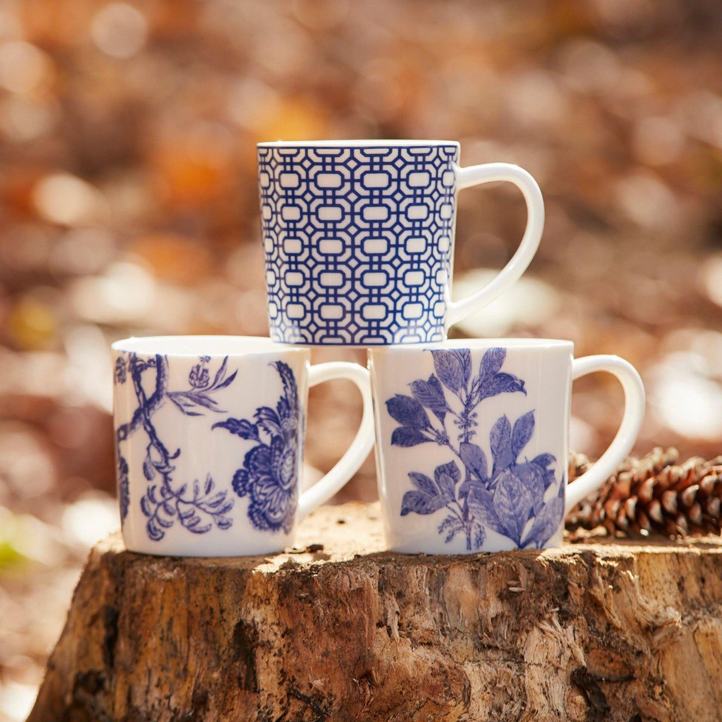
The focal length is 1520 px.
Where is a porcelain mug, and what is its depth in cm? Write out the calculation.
Location: (372, 239)
Endpoints: (266, 250), (541, 220)
Size in the image = sqrt((541 - 266)^2 + (250 - 220)^2) = 277 px
True size: about 11.9 cm
Depth = focal length * true size / size in the image = 1520 * 11.9 / 277 = 65.3 cm
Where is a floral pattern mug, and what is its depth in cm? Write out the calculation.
Location: (484, 443)
Endpoints: (379, 481), (639, 384)
Size in the image = sqrt((639 - 379)^2 + (481 - 384)^2) = 278 px
True size: about 11.9 cm
Depth = focal length * true size / size in the image = 1520 * 11.9 / 278 = 65.1 cm
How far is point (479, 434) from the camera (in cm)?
64.7
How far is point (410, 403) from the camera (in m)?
0.65
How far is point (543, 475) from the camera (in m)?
0.66
